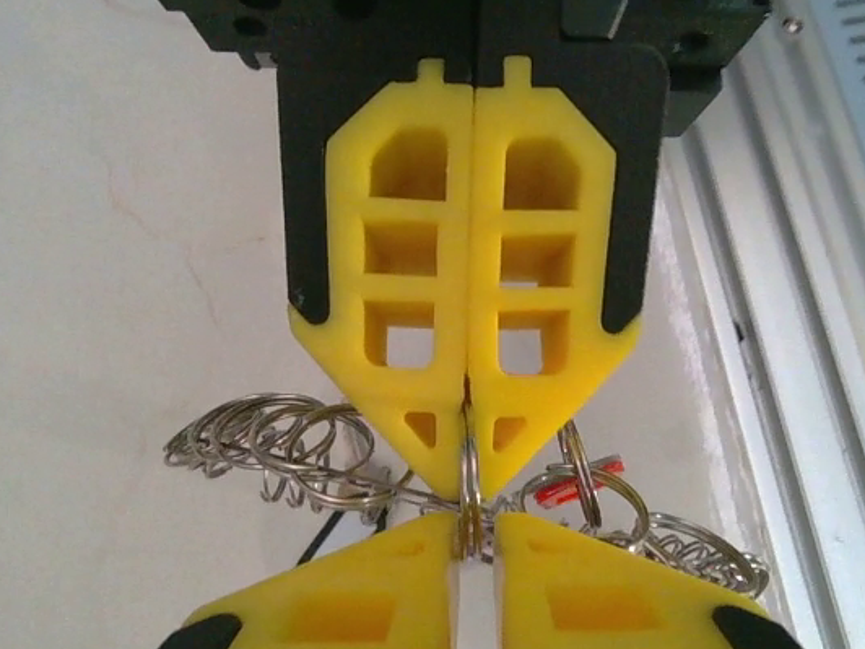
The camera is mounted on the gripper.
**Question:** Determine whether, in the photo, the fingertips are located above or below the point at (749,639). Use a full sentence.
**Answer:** In the photo, the fingertips are above the point at (749,639).

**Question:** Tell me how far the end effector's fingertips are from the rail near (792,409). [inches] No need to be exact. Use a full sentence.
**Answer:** From the end effector fingertips to the rail near (792,409) it is 9 in.

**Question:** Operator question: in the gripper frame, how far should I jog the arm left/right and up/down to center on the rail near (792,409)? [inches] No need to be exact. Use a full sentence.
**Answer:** Move the gripper 5 in to the right and 3 in down.

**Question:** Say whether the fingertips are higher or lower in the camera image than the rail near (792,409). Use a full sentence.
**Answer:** The fingertips are lower in the camera image.

